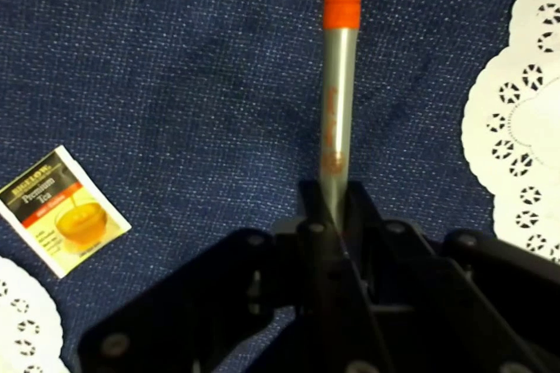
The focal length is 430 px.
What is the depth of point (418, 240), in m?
0.122
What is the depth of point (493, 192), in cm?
25.3
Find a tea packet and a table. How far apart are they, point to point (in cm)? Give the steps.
Tea packet: pixel (60, 211), depth ≈ 25.3 cm
Table: pixel (200, 97), depth ≈ 23.9 cm
Gap in the image plane ≈ 10.6 cm
Depth gap = 25.3 - 23.9 = 1.4 cm
Straight-line distance = √(gap in the image plane² + depth gap²) = √(10.6² + 1.4²) = 10.7 cm
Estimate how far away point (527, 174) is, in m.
0.251
